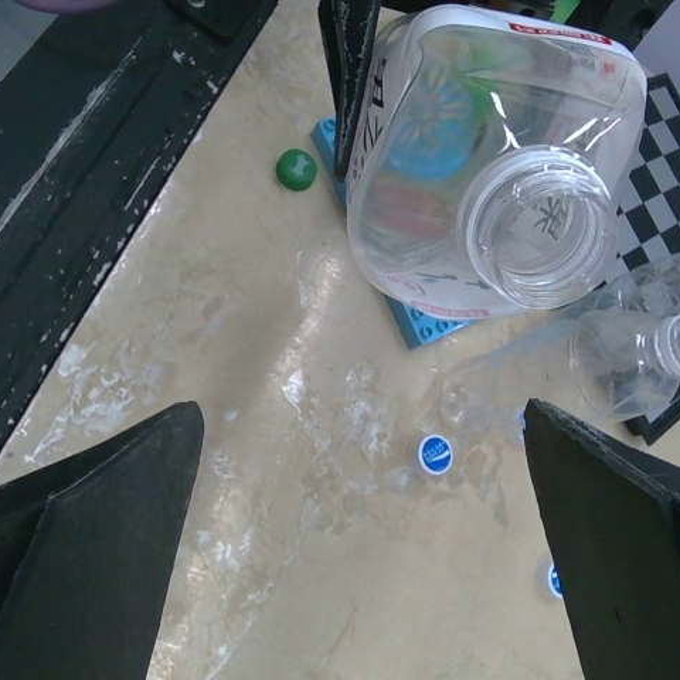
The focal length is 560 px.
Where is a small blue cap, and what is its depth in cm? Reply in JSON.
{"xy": [435, 452], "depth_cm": 40.2}
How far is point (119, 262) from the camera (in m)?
0.356
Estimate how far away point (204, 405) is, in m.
0.358
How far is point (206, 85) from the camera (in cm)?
40.8
